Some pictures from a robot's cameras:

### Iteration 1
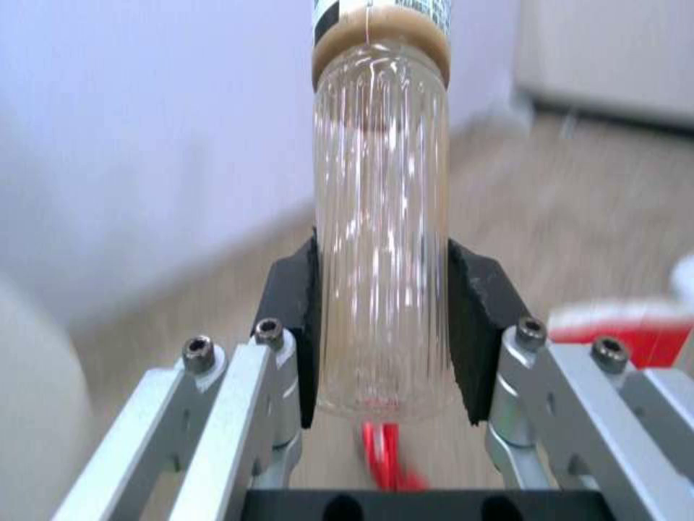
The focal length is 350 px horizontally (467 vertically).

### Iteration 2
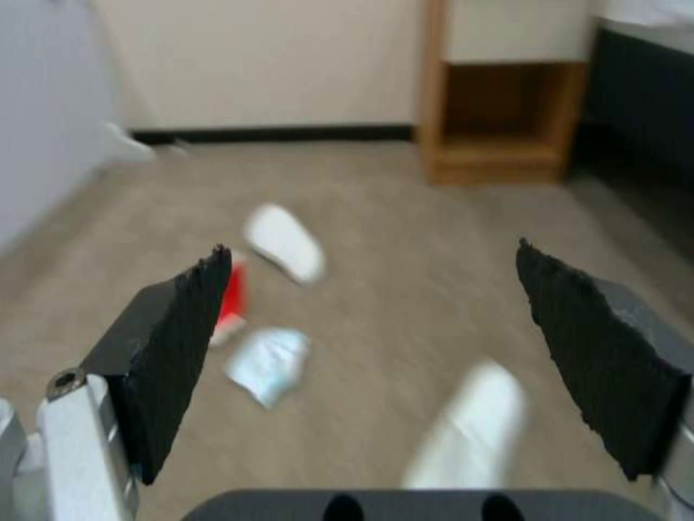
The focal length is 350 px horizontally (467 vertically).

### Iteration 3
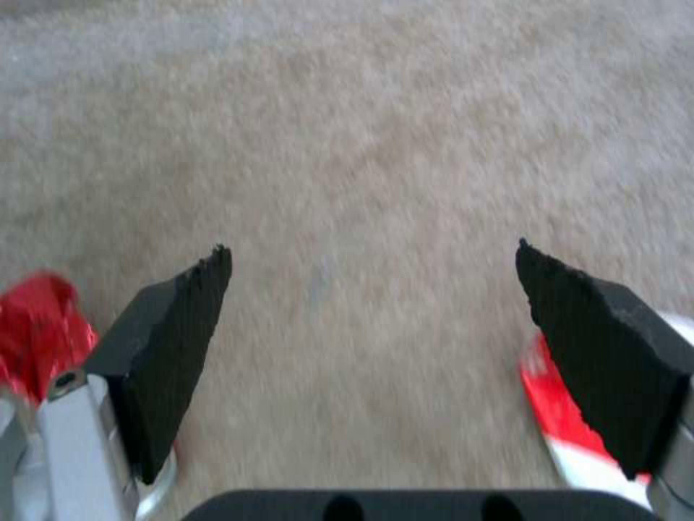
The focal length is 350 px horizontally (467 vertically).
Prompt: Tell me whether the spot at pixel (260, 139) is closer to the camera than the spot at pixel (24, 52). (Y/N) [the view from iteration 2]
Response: N

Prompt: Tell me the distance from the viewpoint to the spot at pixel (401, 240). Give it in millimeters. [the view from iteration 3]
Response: 289 mm

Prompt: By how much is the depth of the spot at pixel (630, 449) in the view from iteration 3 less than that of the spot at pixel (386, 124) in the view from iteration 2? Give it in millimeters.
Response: 1247 mm

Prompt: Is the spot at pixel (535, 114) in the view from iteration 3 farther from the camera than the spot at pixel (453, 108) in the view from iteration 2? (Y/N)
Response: N

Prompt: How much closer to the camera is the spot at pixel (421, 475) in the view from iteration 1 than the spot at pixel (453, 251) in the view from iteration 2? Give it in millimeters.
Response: 494 mm

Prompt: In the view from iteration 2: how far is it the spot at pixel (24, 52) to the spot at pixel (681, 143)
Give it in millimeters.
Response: 1581 mm

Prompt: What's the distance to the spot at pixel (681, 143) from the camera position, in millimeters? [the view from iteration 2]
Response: 710 mm

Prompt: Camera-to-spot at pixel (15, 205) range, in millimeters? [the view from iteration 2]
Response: 907 mm

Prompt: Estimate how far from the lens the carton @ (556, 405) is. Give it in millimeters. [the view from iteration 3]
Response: 215 mm

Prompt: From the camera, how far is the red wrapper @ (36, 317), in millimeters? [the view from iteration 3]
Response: 215 mm

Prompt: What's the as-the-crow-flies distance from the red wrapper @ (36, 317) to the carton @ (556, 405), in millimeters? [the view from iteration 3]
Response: 324 mm

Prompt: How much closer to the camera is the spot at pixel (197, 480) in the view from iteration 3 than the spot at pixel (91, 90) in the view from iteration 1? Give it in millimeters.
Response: 300 mm

